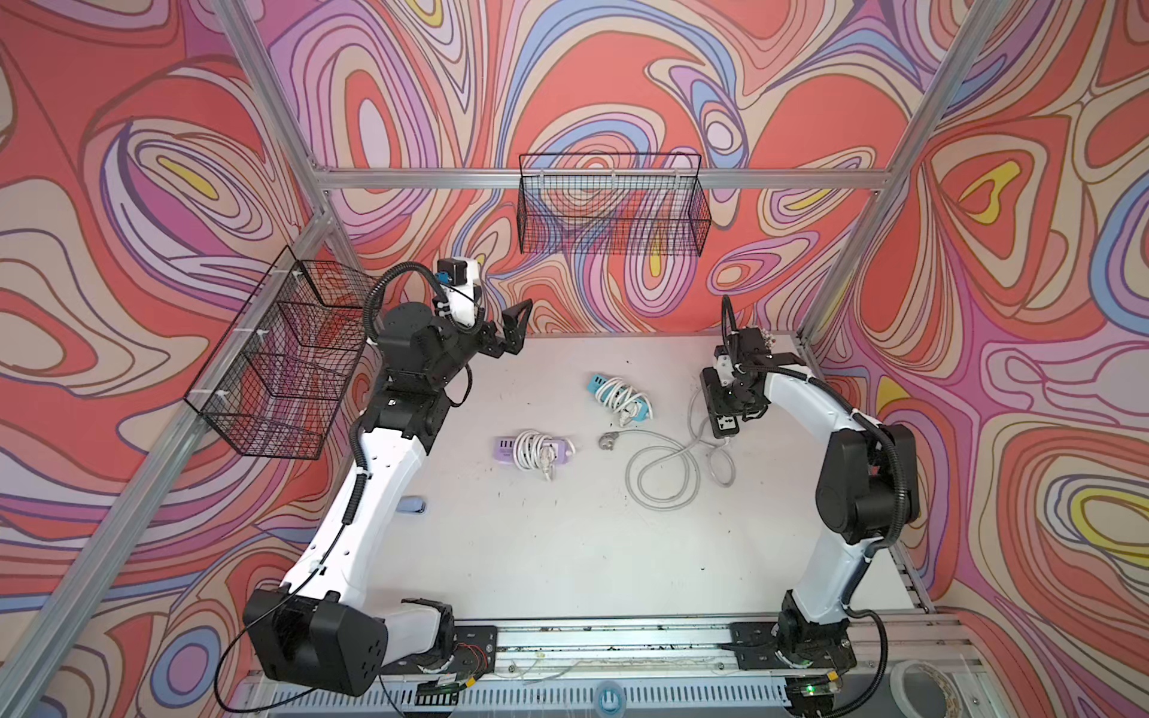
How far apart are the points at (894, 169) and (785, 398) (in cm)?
61.5
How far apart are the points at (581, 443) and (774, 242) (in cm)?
66.4
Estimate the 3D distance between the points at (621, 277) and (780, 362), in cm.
53.8
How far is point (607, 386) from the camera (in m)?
1.022
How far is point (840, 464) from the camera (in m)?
0.512
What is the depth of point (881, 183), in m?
0.915
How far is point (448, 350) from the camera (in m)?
0.581
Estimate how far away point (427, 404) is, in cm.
52.3
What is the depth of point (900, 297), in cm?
89.2
